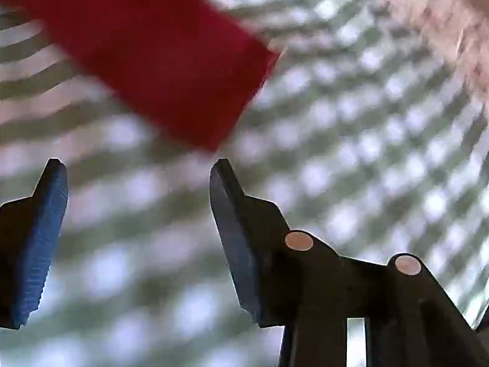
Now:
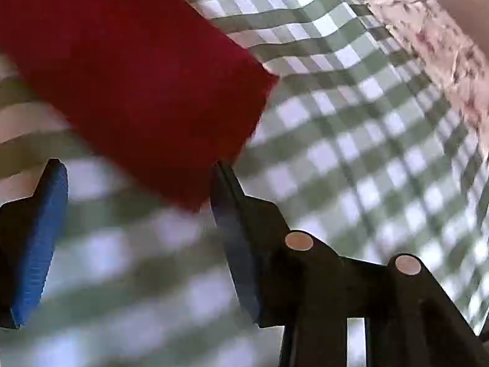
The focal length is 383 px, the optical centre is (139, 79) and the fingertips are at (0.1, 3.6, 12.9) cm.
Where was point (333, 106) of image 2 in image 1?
[333, 74]
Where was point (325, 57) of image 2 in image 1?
[325, 34]
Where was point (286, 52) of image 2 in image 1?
[289, 32]
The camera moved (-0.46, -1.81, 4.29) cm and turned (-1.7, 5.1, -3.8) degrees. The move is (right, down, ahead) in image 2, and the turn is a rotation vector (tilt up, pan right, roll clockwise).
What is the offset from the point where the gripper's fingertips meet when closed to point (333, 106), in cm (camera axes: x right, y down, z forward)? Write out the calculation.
Same point in image 1: (333, 74)
Lens distortion: significant, but it mostly cancels in the depth
With the camera's turn undone = (333, 74) rotated by (1.7, -5.1, 3.8) degrees = (292, 74)
Shift in x = 292 − 333 = -41 px
Pixels from centre = 292 − 139 = 153 px
Depth = (focal length × move right − pixels from centre × move ahead) / shift = (383 × (-0.46) − 153 × 4.29) / (-41) = (-176.18 − 656.37) / (-41) = -832.55 / (-41) = 20.3 cm
Right of the camera ≈ 11.4 cm
Down from the camera ≈ 1.6 cm
From the fingertips = (right, down, depth) − fingertips = (11.4, 1.6, 20.3) − (0.1, 3.6, 12.9) = (11.3, -2.0, 7.4) cm
Between the fingers? no
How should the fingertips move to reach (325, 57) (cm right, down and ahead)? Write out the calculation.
Same point in image 1: (325, 34)
Lens distortion: too large to triangulate
Depth by eye ≈ 24.0 cm
Right of the camera ≈ 12.7 cm
Down from the camera ≈ -1.5 cm
From the fingertips = (right, down, depth) − fingertips = (12.7, -1.5, 24.0) − (0.1, 3.6, 12.9) = (12.6, -5.1, 11.1) cm
Between the fingers? no
